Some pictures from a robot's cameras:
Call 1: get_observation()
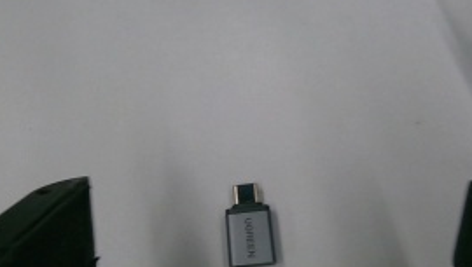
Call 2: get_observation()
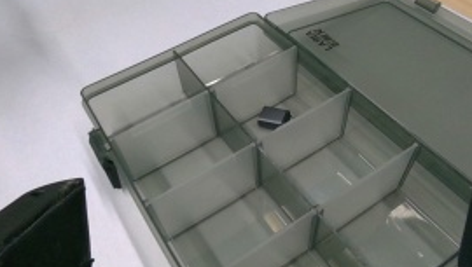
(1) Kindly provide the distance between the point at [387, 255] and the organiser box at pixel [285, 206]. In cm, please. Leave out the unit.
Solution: 5.7
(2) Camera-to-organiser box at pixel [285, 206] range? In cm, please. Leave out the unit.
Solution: 20.5
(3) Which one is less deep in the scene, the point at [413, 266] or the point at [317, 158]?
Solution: point at [413, 266]
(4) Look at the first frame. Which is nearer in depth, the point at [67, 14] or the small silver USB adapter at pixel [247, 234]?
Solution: small silver USB adapter at pixel [247, 234]
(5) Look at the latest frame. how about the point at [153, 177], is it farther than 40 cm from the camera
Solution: No.
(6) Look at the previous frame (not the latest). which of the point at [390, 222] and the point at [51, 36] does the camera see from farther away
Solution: point at [51, 36]
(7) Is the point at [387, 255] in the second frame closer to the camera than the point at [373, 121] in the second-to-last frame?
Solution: No.
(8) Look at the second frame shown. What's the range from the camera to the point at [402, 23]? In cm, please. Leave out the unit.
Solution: 30.5
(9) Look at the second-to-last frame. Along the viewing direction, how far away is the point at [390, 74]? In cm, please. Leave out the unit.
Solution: 14.3
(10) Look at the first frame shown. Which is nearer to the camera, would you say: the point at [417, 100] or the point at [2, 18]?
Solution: point at [417, 100]
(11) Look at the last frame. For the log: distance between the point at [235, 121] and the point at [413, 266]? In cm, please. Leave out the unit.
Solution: 11.8
